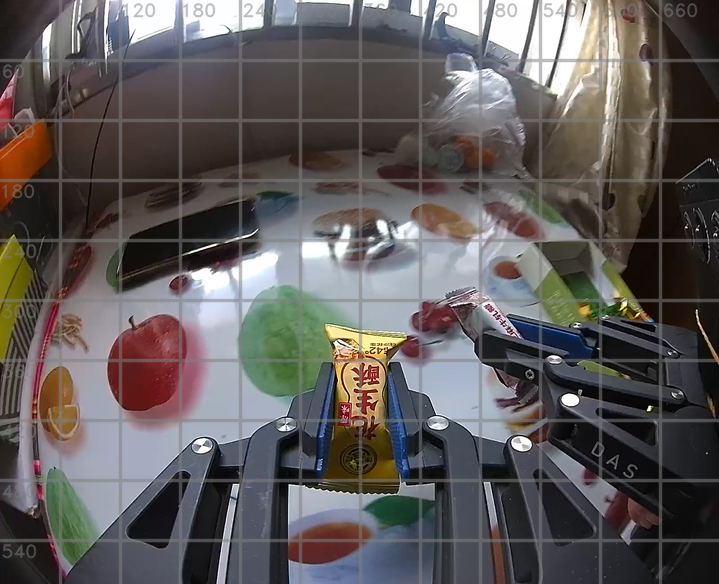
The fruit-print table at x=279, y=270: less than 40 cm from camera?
Yes.
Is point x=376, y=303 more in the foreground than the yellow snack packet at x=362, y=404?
No.
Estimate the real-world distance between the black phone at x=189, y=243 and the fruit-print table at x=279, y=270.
10.3 cm.
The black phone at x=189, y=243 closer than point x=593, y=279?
Yes.
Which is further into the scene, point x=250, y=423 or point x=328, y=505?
Point x=250, y=423.
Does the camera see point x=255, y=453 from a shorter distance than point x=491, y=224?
Yes.
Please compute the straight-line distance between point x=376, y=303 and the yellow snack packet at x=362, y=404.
12.0 cm.
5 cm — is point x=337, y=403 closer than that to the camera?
No.
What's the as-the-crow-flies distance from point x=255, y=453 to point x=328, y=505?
9.7 cm.
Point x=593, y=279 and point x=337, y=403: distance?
37.3 cm.
